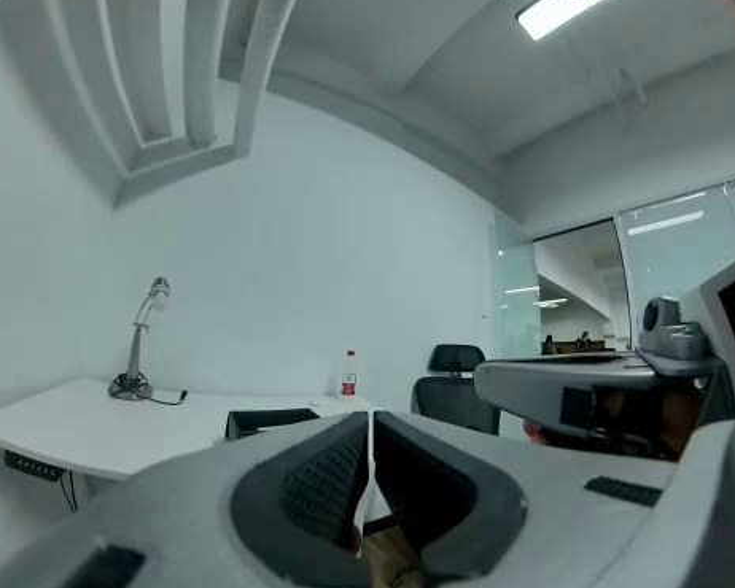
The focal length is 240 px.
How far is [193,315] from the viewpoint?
859 millimetres

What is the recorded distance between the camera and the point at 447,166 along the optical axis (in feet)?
7.001

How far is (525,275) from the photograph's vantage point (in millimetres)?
2177

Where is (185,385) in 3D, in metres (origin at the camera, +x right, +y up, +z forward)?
(-0.733, -0.368, 0.796)

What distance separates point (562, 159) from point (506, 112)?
84.5 centimetres

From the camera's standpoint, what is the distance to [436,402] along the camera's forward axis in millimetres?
1291

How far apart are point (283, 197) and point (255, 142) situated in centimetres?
37.1

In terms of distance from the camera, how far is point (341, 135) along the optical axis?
1357 millimetres

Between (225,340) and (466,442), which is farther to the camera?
(225,340)

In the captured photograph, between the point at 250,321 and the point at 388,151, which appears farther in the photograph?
the point at 388,151

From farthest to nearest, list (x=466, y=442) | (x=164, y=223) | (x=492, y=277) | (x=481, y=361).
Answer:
(x=492, y=277) > (x=481, y=361) > (x=164, y=223) > (x=466, y=442)

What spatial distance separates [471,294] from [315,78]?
83.74 inches

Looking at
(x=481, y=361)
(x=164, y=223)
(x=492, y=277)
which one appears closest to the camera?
(x=164, y=223)

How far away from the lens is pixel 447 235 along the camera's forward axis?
167.5 centimetres

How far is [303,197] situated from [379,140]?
2.578ft

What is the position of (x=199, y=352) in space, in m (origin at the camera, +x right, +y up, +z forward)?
(-0.683, -0.236, 0.848)

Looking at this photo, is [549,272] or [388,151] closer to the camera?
[388,151]

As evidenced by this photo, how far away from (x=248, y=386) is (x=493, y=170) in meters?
3.269

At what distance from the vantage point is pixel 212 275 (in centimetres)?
91.7

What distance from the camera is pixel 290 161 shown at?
1.167 m

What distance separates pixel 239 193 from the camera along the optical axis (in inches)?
40.01

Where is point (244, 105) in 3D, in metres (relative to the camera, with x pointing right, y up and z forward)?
(-0.499, 0.765, 0.762)

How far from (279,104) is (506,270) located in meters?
2.198
